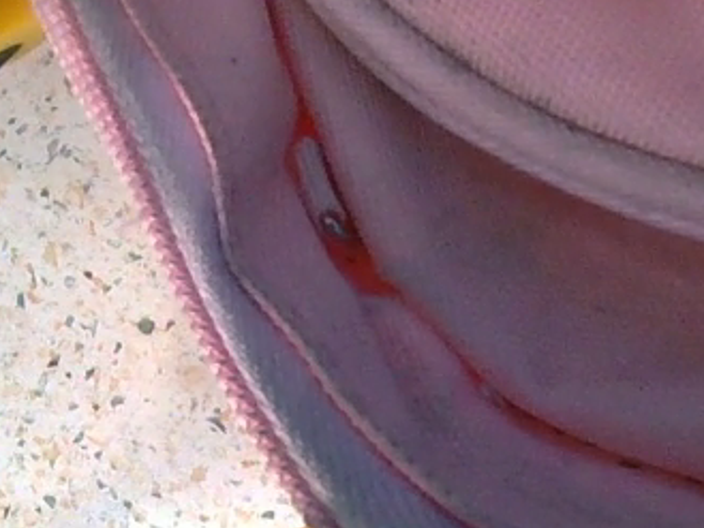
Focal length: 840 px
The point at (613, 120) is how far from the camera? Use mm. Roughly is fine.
80 millimeters
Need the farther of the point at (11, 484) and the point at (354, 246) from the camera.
the point at (11, 484)
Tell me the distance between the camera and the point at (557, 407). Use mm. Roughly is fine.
79 millimeters
